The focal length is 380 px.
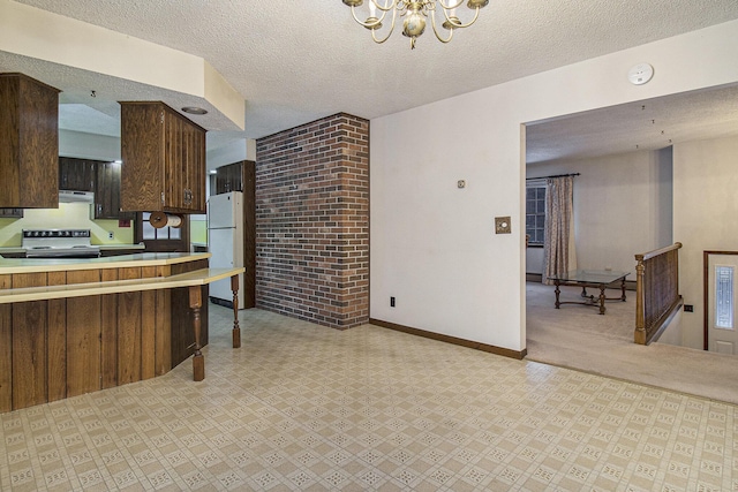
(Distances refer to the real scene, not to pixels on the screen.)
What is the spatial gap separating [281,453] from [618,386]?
2.43 meters

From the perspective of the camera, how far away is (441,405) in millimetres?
2504

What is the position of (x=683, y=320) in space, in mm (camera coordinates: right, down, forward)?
(4840, 1154, 5844)

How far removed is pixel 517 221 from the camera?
335 cm

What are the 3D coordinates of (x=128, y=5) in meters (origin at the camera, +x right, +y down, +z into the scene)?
(-1.41, -1.42, 2.23)

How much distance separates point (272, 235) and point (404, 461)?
3.88 meters

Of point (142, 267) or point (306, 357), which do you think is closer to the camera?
point (142, 267)

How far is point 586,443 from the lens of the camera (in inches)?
81.0

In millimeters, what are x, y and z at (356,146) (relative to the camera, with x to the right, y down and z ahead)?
(-143, -1171, 4480)

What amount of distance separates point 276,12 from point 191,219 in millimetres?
6700

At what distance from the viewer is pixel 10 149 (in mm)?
2598

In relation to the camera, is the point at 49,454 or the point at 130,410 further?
the point at 130,410

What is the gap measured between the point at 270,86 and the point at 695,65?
3240 mm

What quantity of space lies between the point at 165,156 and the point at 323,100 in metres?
1.60

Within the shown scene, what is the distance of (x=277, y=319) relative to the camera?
16.0ft

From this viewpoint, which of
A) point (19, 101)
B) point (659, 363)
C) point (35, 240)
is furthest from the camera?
point (35, 240)

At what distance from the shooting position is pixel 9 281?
7.86ft

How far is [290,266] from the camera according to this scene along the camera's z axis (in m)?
5.01

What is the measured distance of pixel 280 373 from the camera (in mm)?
3068

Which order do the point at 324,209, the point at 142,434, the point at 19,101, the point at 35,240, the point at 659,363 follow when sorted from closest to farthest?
1. the point at 142,434
2. the point at 19,101
3. the point at 659,363
4. the point at 324,209
5. the point at 35,240

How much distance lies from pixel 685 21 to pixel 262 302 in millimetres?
5201

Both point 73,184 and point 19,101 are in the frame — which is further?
point 73,184

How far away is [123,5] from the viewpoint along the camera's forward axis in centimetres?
223
